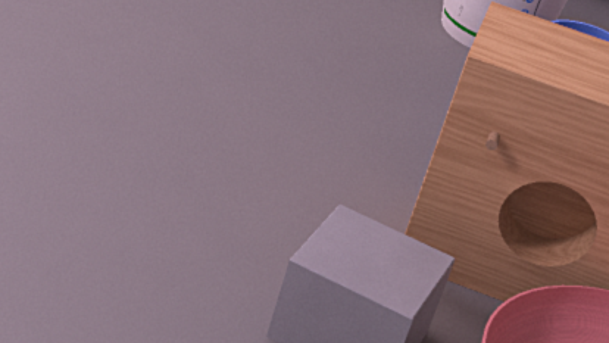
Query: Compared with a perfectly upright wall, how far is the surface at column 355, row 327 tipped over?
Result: 0 degrees
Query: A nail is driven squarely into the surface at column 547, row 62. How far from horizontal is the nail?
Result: 90 degrees
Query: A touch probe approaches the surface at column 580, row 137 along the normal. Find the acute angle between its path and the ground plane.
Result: 0 degrees
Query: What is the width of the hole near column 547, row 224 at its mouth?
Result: 4.4cm
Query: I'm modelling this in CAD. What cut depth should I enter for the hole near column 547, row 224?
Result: 2.5cm
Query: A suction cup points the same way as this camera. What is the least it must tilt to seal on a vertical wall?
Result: 32 degrees
